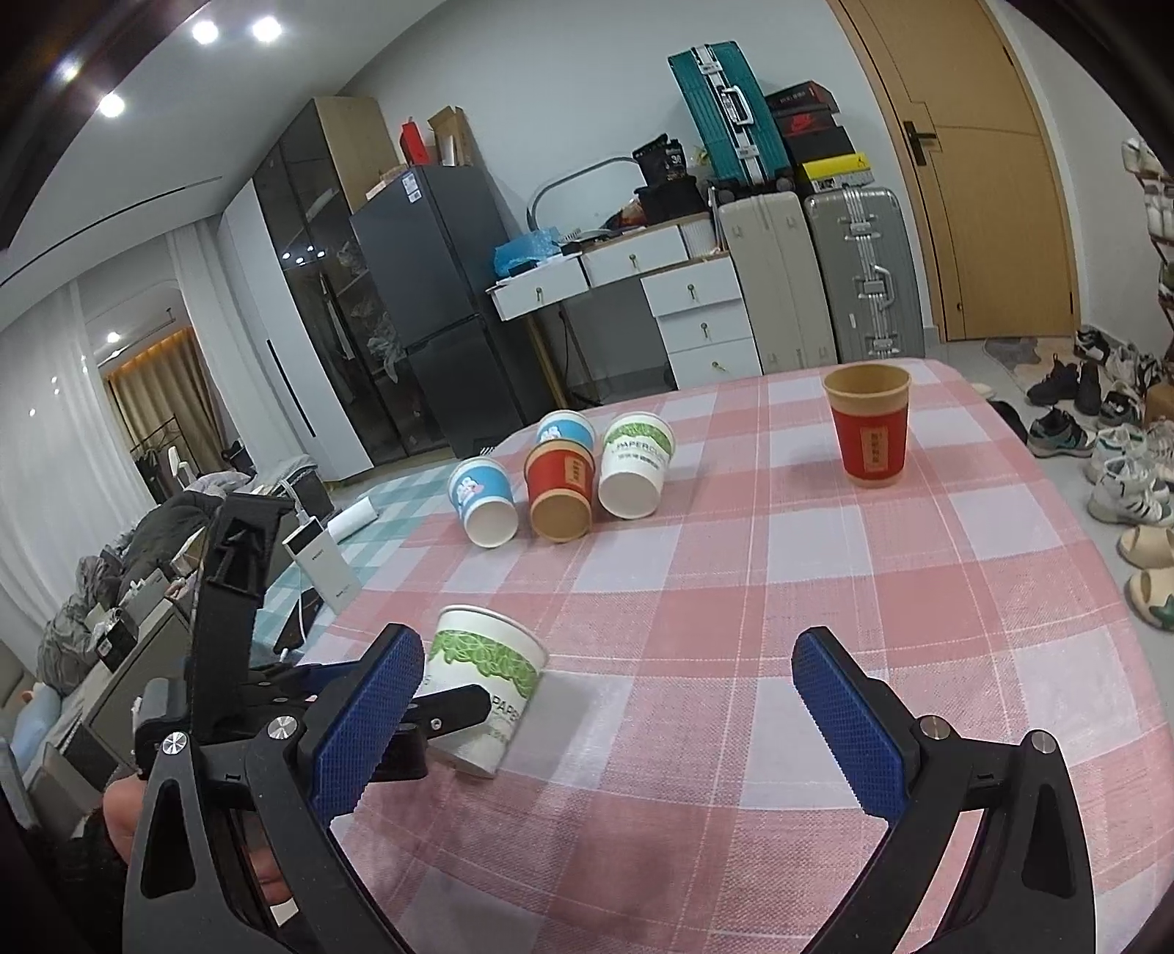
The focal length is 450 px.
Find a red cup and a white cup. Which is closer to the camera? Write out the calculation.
Red cup: at (870, 459), depth: about 30.8 cm
White cup: at (637, 442), depth: about 40.6 cm
Compare the depths: 30.8 < 40.6
Closer to the camera: red cup
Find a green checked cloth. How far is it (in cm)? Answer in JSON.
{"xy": [409, 498], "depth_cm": 98.2}
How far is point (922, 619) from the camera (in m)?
0.210
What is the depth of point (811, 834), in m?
0.144
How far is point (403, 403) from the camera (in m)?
2.426
